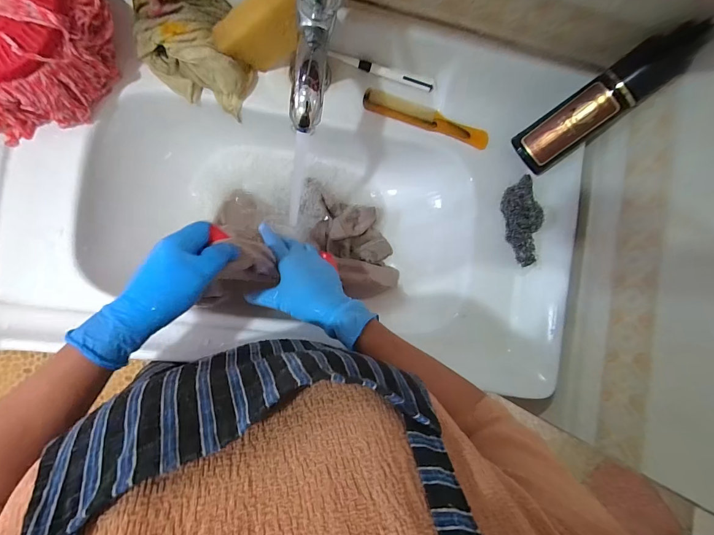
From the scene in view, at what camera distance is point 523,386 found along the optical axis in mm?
497

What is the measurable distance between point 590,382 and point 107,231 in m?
0.71

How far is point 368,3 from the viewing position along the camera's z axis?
0.43 meters

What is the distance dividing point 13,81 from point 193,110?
194 mm

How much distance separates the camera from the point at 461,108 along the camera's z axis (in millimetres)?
582

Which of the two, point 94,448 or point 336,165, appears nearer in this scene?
point 94,448

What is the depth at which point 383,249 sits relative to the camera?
592mm

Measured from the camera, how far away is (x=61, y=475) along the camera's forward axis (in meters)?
0.17

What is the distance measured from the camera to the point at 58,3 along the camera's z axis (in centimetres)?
35.7

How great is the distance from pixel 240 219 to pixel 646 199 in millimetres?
580

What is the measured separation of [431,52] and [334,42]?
131 mm

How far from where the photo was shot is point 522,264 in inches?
20.97

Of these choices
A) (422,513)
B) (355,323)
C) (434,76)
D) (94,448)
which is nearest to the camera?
(422,513)

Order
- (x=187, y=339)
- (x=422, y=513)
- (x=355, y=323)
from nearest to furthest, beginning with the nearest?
(x=422, y=513)
(x=355, y=323)
(x=187, y=339)

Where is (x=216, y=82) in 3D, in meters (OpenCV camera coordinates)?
(-0.183, -0.239, 0.451)

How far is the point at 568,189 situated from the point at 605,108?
107mm

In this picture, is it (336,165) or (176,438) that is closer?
(176,438)

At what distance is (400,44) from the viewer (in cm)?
46.9

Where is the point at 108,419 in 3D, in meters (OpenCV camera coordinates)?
(-0.144, 0.088, 0.194)

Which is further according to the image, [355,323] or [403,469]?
[355,323]

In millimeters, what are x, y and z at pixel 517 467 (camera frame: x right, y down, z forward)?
(116, 145, 249)

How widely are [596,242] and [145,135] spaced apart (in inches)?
26.40

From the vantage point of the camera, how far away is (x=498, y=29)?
1.481ft
